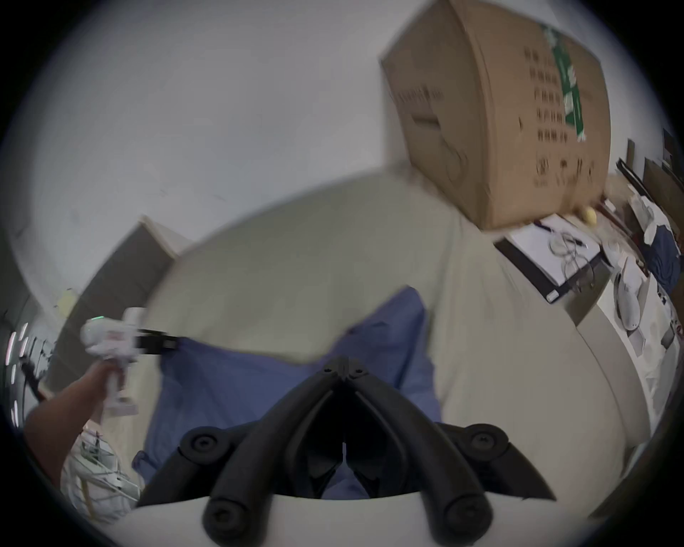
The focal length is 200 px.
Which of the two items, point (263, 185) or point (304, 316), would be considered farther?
point (263, 185)

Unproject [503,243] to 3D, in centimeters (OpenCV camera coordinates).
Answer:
(31.3, -5.8, 30.9)

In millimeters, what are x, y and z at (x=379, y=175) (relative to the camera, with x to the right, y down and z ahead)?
(151, -392, 734)

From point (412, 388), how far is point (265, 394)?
20.7 cm

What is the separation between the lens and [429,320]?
267mm

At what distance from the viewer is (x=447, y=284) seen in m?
0.297

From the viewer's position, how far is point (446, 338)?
0.789 ft

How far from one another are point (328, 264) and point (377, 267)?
0.107 m

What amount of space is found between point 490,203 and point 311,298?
0.393m

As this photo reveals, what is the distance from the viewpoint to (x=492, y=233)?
0.339m

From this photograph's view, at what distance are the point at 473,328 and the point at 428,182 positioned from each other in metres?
0.516

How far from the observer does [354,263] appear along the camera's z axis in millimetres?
402

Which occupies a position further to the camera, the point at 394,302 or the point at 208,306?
the point at 208,306

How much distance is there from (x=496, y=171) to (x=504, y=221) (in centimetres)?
11.8

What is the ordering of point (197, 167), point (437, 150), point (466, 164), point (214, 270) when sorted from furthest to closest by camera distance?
1. point (197, 167)
2. point (214, 270)
3. point (437, 150)
4. point (466, 164)

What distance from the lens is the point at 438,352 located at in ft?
0.763

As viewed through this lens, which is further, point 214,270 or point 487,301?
point 214,270

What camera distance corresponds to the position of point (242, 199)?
884 millimetres

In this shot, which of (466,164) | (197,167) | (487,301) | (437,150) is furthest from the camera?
(197,167)

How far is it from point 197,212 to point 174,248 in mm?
375

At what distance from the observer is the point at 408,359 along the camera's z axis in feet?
0.753

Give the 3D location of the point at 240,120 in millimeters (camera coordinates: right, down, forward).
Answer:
(-429, -649, 628)

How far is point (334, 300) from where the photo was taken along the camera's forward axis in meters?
0.352
